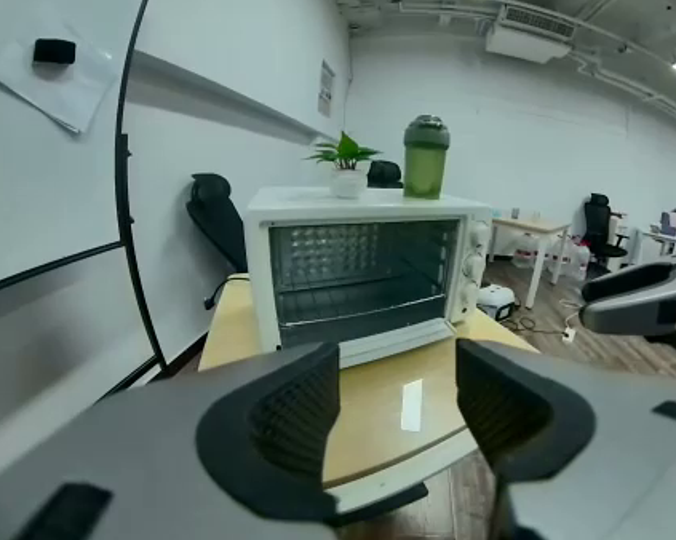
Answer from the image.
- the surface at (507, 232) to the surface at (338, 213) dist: 338 cm
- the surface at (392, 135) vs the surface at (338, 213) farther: the surface at (392, 135)
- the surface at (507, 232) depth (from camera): 275 cm
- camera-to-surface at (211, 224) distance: 117 cm
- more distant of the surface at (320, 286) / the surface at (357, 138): the surface at (357, 138)
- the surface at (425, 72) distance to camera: 233 cm
